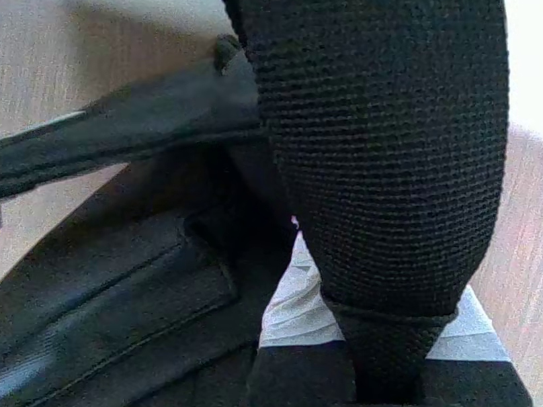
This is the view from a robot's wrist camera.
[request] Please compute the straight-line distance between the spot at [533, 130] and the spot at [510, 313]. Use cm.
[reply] 28.1 cm
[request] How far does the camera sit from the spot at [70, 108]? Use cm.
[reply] 41.3 cm
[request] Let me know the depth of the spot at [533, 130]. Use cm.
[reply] 52.2 cm
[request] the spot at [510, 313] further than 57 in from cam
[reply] No
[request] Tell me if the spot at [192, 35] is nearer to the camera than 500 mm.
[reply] Yes
